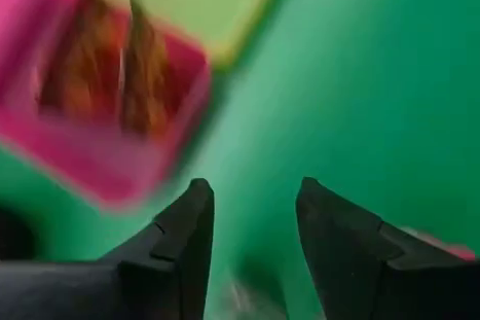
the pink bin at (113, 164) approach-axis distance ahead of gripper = 16.5 cm
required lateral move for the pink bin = Left
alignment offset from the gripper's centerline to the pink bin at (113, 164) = 10.5 cm left; 6.4 cm down
